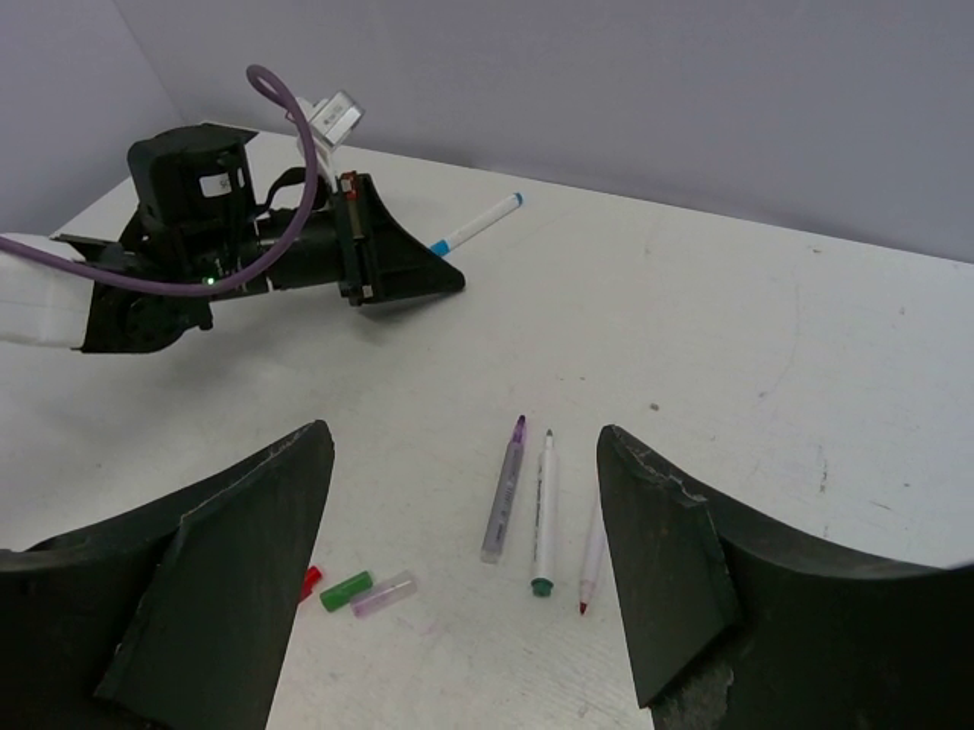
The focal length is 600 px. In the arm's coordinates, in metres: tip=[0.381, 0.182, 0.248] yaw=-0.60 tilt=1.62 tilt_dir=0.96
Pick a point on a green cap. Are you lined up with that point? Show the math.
Green cap: at (340, 593)
Where the gripper would land if it went straight down: (543, 685)
Offset right in the picture ≈ -0.119 m
Offset up in the picture ≈ 0.052 m
Picture right, in the arm's axes = (cos(yaw), sin(yaw)) = (cos(-0.60), sin(-0.60)) = (0.825, -0.565)
Picture up, in the arm's axes = (-sin(yaw), cos(yaw)) = (0.565, 0.825)
Move = offset right * picture right + offset up * picture up = -0.119 * (0.825, -0.565) + 0.052 * (0.565, 0.825) = (-0.069, 0.110) m
New position = tip + move = (0.381, 0.182) + (-0.069, 0.110) = (0.312, 0.292) m
Distance to move = sqrt((-0.069)^2 + 0.110^2) = 0.130 m
Lined up (within 0.02 m)? 0.130 >= 0.02, so no
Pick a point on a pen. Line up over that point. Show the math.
Pen: at (492, 548)
Where the gripper would land if it went straight down: (543, 685)
Offset right in the picture ≈ -0.026 m
Offset up in the picture ≈ 0.075 m
Picture right, in the arm's axes = (cos(yaw), sin(yaw)) = (cos(-0.60), sin(-0.60)) = (0.825, -0.565)
Picture up, in the arm's axes = (-sin(yaw), cos(yaw)) = (0.565, 0.825)
Move = offset right * picture right + offset up * picture up = -0.026 * (0.825, -0.565) + 0.075 * (0.565, 0.825) = (0.021, 0.077) m
New position = tip + move = (0.381, 0.182) + (0.021, 0.077) = (0.402, 0.259) m
Distance to move = sqrt(0.021^2 + 0.077^2) = 0.080 m
Lined up before the move (within 0.02 m)? 0.080 >= 0.02, so no
